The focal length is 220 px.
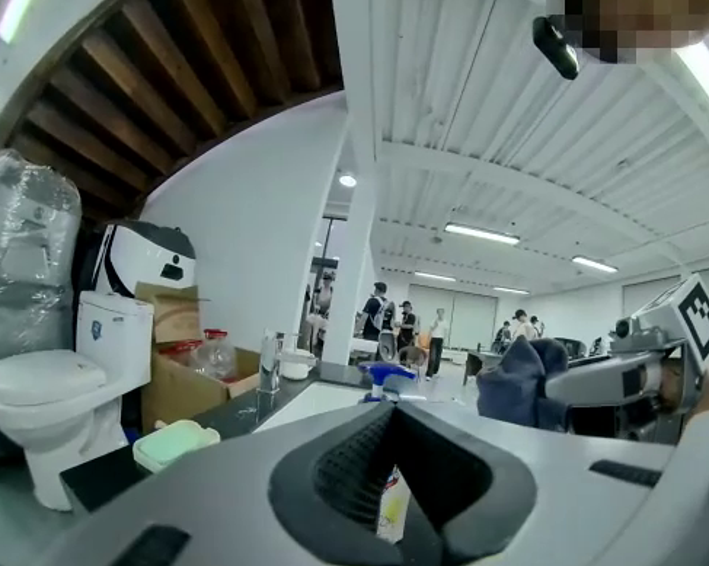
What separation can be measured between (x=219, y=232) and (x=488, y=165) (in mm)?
2506

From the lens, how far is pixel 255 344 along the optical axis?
4.251ft

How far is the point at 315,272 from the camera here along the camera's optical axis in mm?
7274

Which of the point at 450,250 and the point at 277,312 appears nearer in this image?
the point at 277,312

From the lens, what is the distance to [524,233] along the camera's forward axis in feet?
9.674

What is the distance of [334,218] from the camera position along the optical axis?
753.5 cm

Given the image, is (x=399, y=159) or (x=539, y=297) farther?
(x=539, y=297)

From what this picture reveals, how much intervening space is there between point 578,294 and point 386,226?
14.436 ft

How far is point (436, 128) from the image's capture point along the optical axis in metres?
1.713

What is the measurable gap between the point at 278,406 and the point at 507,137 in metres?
2.505

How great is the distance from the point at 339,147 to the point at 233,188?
32.67 inches

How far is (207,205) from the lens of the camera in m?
1.464

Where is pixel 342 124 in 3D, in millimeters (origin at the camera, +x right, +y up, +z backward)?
(-124, 1235, -1524)

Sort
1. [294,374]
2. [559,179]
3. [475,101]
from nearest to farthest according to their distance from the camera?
[294,374] < [475,101] < [559,179]

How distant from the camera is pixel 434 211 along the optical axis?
317.2cm

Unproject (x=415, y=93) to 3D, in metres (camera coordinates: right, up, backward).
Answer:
(0.433, 1.542, -1.418)

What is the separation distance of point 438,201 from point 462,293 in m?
2.427

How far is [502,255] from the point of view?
12.138ft

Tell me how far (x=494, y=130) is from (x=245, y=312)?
8.077 feet

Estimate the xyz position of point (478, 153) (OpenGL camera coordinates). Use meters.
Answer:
(1.212, 1.354, -1.837)

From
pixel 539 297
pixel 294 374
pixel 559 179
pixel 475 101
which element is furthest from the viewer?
pixel 539 297

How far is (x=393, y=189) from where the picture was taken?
286.7 centimetres

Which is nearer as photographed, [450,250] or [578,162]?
[578,162]
